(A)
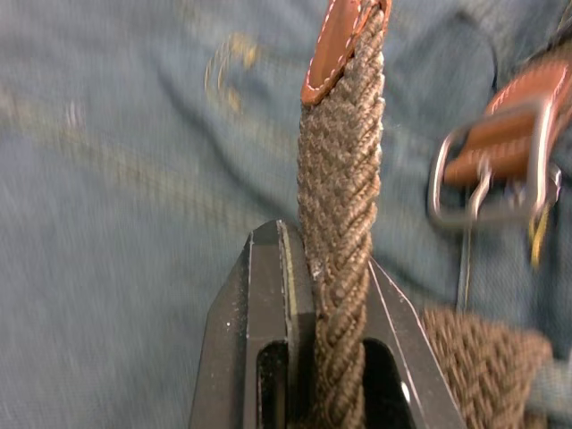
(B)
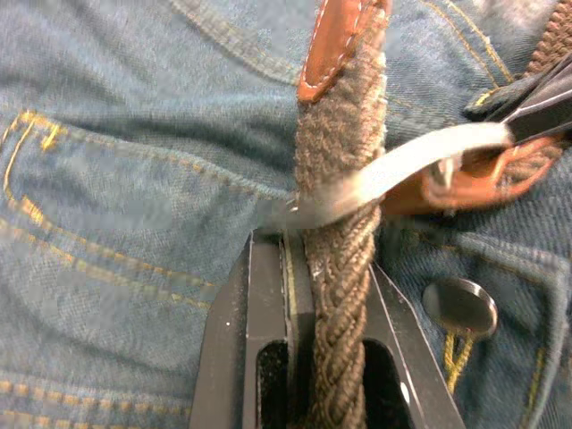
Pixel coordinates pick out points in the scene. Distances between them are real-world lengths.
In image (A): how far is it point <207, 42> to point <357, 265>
roughly 20.3 centimetres
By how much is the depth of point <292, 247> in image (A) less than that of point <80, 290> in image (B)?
2.5 centimetres
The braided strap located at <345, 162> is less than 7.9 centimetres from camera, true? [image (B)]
yes
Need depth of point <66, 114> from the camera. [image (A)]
roughly 19.4 centimetres
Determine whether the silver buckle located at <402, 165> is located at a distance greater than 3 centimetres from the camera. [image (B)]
yes
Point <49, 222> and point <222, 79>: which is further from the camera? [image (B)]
point <222, 79>
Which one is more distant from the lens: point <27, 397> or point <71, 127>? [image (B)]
point <71, 127>
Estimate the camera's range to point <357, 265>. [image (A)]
roughly 5.9 centimetres
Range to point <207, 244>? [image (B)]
roughly 10.8 centimetres
